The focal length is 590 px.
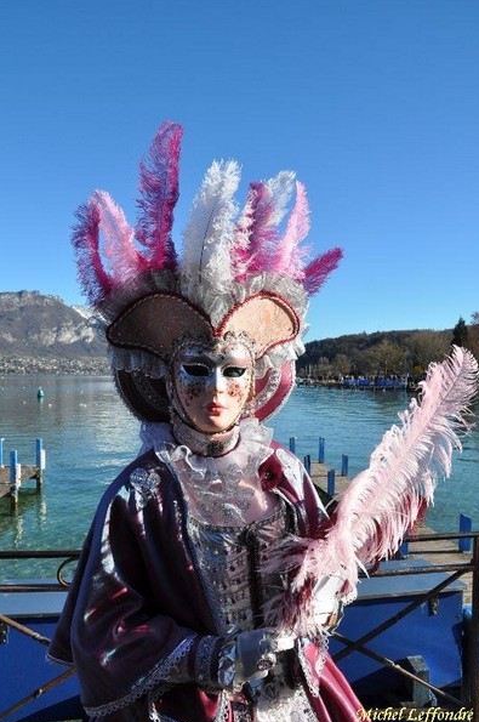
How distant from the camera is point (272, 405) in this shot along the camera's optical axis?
215 centimetres

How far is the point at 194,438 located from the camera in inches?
71.9

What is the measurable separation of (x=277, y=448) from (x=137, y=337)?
1.94ft

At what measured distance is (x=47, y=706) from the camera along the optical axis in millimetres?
3247

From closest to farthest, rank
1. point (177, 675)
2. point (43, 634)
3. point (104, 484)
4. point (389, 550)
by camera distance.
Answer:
point (177, 675), point (389, 550), point (43, 634), point (104, 484)

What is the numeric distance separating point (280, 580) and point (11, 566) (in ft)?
40.4

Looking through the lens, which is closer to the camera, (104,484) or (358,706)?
(358,706)

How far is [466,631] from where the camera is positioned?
3.69 metres

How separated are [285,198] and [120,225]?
558mm

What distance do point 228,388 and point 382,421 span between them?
44.3 meters

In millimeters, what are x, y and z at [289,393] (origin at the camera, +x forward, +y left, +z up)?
(2199, -187, -123)

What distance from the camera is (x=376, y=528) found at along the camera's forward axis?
1711 mm

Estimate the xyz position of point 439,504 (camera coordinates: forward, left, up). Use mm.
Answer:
(18302, -6260, -4476)

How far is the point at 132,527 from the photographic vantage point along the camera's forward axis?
5.25 feet

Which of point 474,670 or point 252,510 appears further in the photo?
point 474,670

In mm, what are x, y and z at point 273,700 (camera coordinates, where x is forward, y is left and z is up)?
(1651, -96, -958)

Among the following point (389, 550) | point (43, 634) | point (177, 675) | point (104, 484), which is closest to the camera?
point (177, 675)

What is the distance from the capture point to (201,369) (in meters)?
1.80

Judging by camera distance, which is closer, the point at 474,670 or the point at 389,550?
the point at 389,550

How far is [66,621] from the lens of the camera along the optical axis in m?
1.64

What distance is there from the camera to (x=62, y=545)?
45.6ft

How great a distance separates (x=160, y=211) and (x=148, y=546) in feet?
3.31

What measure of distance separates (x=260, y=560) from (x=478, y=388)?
84cm
